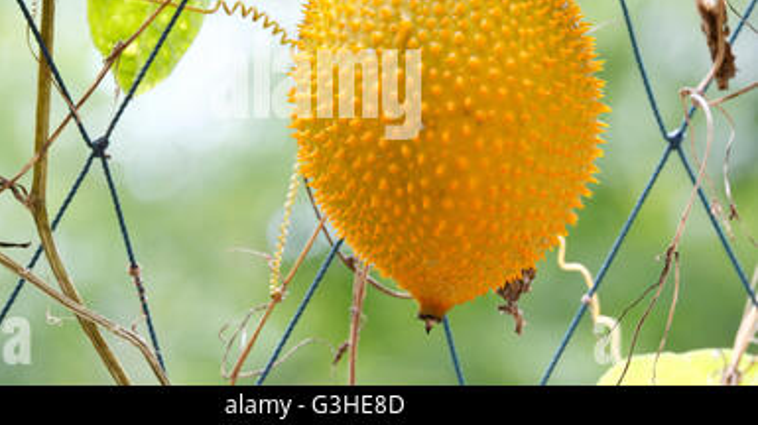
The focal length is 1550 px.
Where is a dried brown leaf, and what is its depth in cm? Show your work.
Position in the image: (516, 296)
Opposite edges: (516, 331), (522, 270)
Apparent size = sqrt((522 - 516)**2 + (331 - 270)**2) = 61 px
Physical size ~ 2.1 cm
Depth = focal length * physical size / apparent size = 1550 * 2.1 / 61 = 53.4 cm
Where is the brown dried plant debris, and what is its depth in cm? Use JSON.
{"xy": [715, 30], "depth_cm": 54.1}
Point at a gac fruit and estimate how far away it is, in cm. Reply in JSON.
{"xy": [457, 93], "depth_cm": 44.0}
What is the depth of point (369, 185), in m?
0.449
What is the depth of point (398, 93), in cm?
44.2
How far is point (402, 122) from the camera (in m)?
0.443
